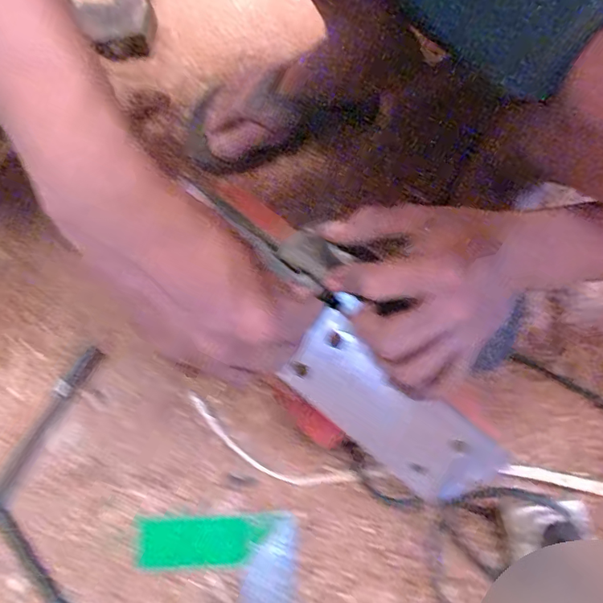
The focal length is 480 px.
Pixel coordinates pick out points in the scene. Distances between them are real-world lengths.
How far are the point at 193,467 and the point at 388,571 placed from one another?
18.8 centimetres

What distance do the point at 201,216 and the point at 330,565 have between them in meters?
0.325

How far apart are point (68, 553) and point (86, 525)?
2.5cm

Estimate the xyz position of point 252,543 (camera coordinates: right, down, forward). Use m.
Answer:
(-0.041, 0.202, 0.399)

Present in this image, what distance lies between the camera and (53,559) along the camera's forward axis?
391mm

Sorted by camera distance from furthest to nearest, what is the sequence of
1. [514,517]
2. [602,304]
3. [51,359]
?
[602,304]
[51,359]
[514,517]

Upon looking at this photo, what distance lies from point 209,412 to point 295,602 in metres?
0.172

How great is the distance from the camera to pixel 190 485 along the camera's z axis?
415 millimetres

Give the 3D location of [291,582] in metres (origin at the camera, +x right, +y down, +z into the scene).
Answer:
(-0.008, 0.235, 0.399)

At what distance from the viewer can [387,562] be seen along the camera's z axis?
40.4 centimetres

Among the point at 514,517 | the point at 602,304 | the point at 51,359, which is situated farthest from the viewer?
the point at 602,304

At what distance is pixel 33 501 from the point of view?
0.393 meters

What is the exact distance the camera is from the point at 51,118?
0.691ft

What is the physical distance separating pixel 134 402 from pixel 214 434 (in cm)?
7.6

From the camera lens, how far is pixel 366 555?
1.335 ft

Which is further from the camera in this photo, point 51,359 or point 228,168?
point 228,168

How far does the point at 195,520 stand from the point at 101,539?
78mm

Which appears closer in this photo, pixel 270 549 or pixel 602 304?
pixel 270 549

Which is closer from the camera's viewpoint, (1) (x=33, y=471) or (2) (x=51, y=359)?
(1) (x=33, y=471)

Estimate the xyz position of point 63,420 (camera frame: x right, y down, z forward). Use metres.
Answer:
(-0.209, 0.104, 0.420)

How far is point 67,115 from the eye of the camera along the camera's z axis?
209 millimetres

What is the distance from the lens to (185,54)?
576mm

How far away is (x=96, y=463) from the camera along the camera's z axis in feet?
1.340
